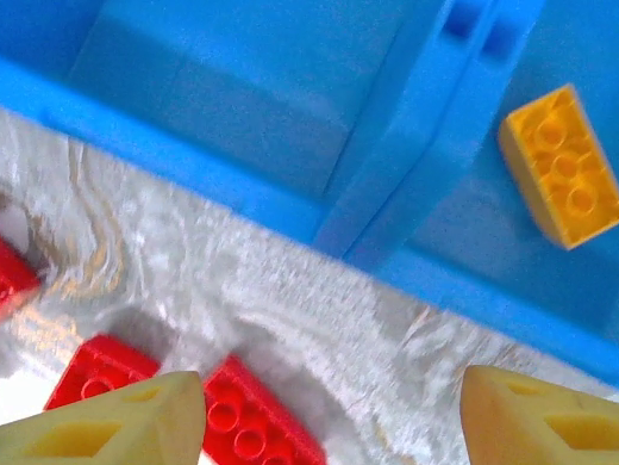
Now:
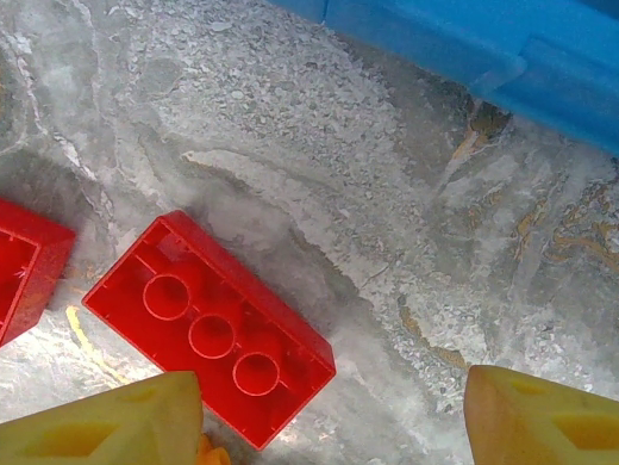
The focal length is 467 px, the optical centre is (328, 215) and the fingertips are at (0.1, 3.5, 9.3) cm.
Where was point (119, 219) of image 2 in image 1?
[189, 355]
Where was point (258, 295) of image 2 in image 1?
[278, 411]
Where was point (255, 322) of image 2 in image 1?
[276, 433]
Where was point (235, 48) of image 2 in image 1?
[274, 248]
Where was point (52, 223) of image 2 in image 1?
[145, 356]
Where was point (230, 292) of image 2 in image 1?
[261, 412]
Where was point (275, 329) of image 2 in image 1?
[289, 437]
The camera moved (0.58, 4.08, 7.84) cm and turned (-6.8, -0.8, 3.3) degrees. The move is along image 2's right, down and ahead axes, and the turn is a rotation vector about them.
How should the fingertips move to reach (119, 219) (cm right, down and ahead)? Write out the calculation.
In image 1: (189, 355)
Lens distortion: small
Without the rotation = (189, 355) rotated by (6.8, 0.8, -3.3) degrees = (206, 303)
Disparity in x = 206 - 119 = 87 px
Pixels from centre = 206 - 328 = -122 px
Depth = (focal length × move right - pixels from centre × move ahead) / disparity = (467 × 0.58 - (-122) × 7.84) / 87 = (270.86 - (-956.48)) / 87 = 1227.34 / 87 = 14.1 cm
Right of the camera = (x - centre x) × depth / focal length = (119 - 328) × 14.1 / 467 = -6.3 cm
Down from the camera = (y - centre y) × depth / focal length = (219 - 215) × 14.1 / 467 = 0.1 cm
Offset = (right, down, depth) - fingertips = (-6.3, 0.1, 14.1) - (0.1, 3.5, 9.3) = (-6.4, -3.4, 4.8) cm
Between the fingers? no
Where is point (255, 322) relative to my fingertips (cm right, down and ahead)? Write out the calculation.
In image 1: (276, 433)
Lens distortion: small
Without the rotation = (276, 433) rotated by (6.8, 0.8, -3.3) degrees = (295, 371)
Disparity in y = 371 - 322 = 49 px
Pixels from centre = 371 - 215 = 156 px
Depth = (focal length × move down - pixels from centre × move ahead) / disparity = (467 × 4.08 - 156 × 7.84) / 49 = (1905.36 - 1223.04) / 49 = 682.32 / 49 = 13.9 cm
Right of the camera = (x - centre x) × depth / focal length = (255 - 328) × 13.9 / 467 = -2.2 cm
Down from the camera = (y - centre y) × depth / focal length = (322 - 215) × 13.9 / 467 = 3.2 cm
Offset = (right, down, depth) - fingertips = (-2.2, 3.2, 13.9) - (0.1, 3.5, 9.3) = (-2.3, -0.3, 4.6) cm
Between the fingers? no
